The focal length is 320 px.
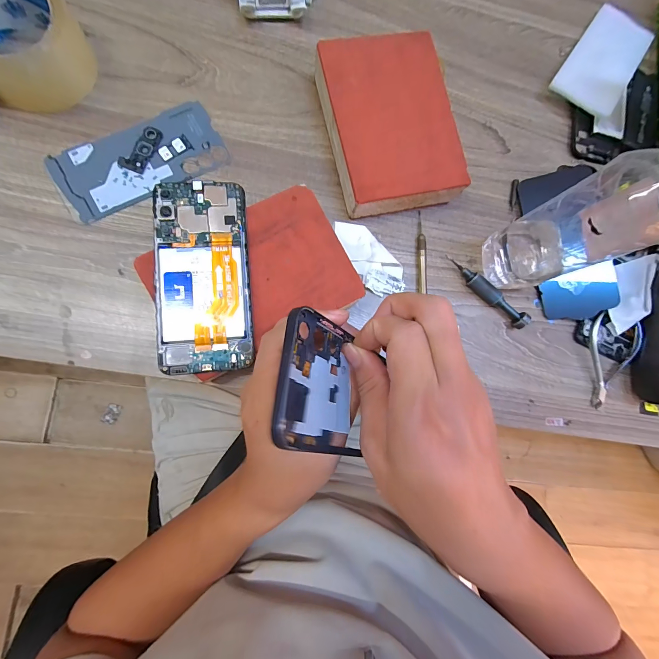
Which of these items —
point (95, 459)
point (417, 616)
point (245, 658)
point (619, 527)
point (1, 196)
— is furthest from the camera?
point (619, 527)

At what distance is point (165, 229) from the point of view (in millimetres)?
260

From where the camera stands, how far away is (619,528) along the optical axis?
43.09 inches

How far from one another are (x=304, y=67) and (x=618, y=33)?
1.210 ft

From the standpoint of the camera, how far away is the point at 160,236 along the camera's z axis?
0.259 m

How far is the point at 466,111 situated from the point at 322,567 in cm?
49.2

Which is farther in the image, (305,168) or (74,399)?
(74,399)

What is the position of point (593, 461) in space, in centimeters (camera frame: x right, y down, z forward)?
(96.1, 48.0, 117.1)

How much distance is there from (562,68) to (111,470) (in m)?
1.233

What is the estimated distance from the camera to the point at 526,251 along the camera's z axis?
324 mm

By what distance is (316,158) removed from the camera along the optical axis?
1.084 feet

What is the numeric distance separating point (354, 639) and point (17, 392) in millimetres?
1132

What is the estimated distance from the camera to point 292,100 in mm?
333

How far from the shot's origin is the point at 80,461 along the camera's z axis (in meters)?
0.902

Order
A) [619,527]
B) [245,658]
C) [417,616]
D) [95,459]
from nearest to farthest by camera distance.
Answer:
1. [245,658]
2. [417,616]
3. [95,459]
4. [619,527]

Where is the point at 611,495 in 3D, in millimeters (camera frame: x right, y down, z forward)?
(1062, 625, 1210)

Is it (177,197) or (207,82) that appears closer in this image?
(177,197)

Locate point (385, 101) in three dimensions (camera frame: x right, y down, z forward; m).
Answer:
(0.052, -0.211, 0.298)

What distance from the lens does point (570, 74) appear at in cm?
36.0

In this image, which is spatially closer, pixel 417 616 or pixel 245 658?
pixel 245 658

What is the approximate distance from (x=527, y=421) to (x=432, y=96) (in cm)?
33.5

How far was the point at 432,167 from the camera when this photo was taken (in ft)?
0.988

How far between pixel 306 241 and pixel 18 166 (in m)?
0.270
